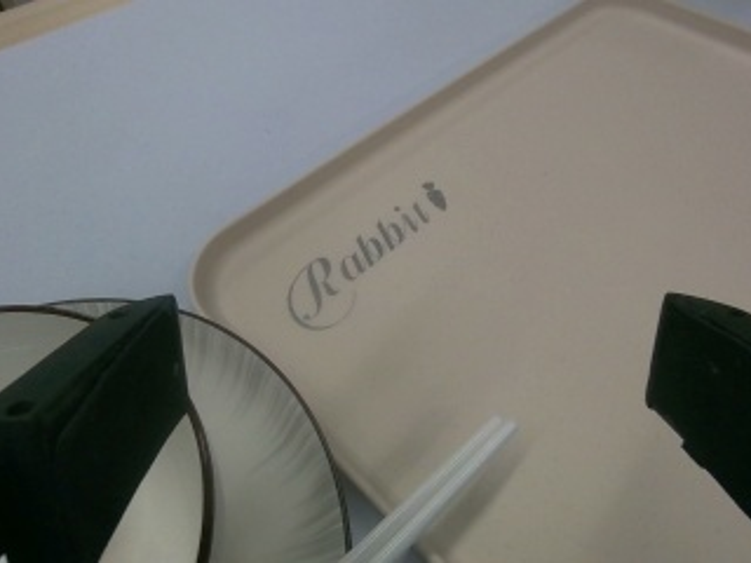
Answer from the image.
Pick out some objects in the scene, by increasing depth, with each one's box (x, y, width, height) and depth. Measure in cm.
1. white chopstick: [340, 418, 176, 145], 15.8 cm
2. white plate: [54, 300, 296, 263], 16.2 cm

